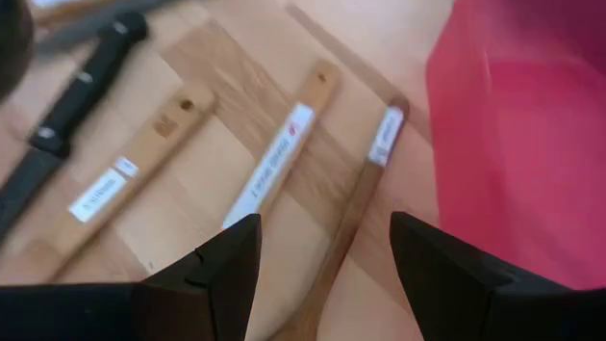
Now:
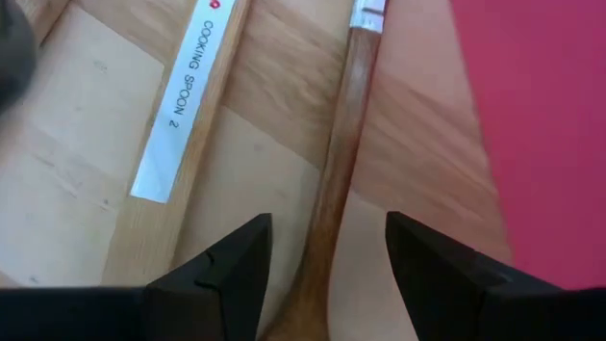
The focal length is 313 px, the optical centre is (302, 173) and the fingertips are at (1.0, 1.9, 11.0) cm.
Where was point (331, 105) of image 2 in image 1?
[346, 202]
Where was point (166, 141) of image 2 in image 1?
[247, 203]
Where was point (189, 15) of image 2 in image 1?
[275, 134]
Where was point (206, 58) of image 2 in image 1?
[279, 160]
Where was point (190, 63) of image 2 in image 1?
[271, 161]
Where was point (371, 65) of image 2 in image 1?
[375, 184]
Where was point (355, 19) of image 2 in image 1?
[370, 155]
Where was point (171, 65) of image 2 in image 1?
[260, 161]
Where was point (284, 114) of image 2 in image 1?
[317, 200]
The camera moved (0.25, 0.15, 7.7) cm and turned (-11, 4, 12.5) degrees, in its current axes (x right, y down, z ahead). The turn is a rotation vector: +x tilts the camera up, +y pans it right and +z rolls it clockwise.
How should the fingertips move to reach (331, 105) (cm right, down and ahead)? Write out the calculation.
In image 1: (346, 202)
Lens distortion: small
Corrected for the turn = (346, 202) rotated by (11, -4, -12.5) degrees = (323, 134)
Disparity in y = 134 - 105 = 29 px
Pixels from centre = 134 - 173 = -39 px
Depth = (focal length * move down - pixels from centre * move ahead) / disparity = (313 * 0.15 - (-39) * 7.7) / 29 = (46.95 - (-300.3)) / 29 = 347.25 / 29 = 12.0 cm
Right of the camera = (x - centre x) * depth / focal length = (331 - 302) * 12.0 / 313 = 1.1 cm
Down from the camera = (y - centre y) * depth / focal length = (105 - 173) * 12.0 / 313 = -2.6 cm
Offset = (right, down, depth) - fingertips = (1.1, -2.6, 12.0) - (1.0, 1.9, 11.0) = (0.1, -4.5, 1.0) cm
Between the fingers? no
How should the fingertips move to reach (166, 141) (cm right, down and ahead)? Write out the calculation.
In image 1: (247, 203)
Lens distortion: small
Corrected for the turn = (247, 203) rotated by (11, -4, -12.5) degrees = (226, 157)
Disparity in x = 226 - 166 = 60 px
Pixels from centre = 226 - 302 = -76 px
Depth = (focal length * move right - pixels from centre * move ahead) / disparity = (313 * 0.25 - (-76) * 7.7) / 60 = (78.25 - (-585.2)) / 60 = 663.45 / 60 = 11.1 cm
Right of the camera = (x - centre x) * depth / focal length = (166 - 302) * 11.1 / 313 = -4.8 cm
Down from the camera = (y - centre y) * depth / focal length = (141 - 173) * 11.1 / 313 = -1.1 cm
Offset = (right, down, depth) - fingertips = (-4.8, -1.1, 11.1) - (1.0, 1.9, 11.0) = (-5.8, -3.0, 0.1) cm
Between the fingers? no
